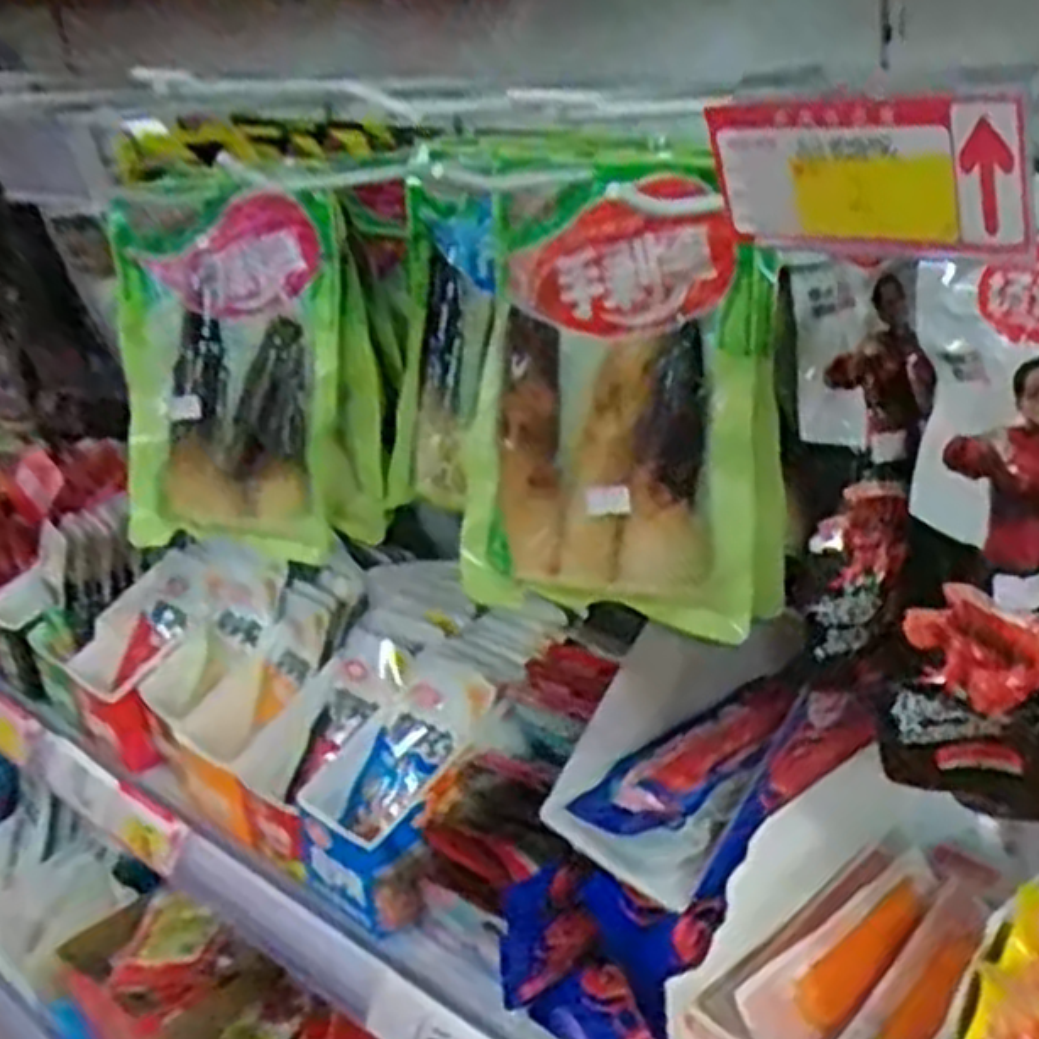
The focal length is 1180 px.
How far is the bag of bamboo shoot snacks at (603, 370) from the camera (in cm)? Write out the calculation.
Opposite edges: (698, 154), (698, 639)
Physical size ≈ 22.0 cm
Size in pixels = 639 - 154 = 485 px
Distance = focal length * physical size / size in pixels = 1180 * 22.0 / 485 = 53.5 cm
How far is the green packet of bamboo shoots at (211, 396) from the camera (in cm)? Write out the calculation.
Opposite edges: (229, 182), (234, 540)
Physical size ≈ 20.4 cm
Size in pixels = sqrt((234 - 229)^2 + (540 - 182)^2) = 358 px
Distance = focal length * physical size / size in pixels = 1180 * 20.4 / 358 = 67.2 cm
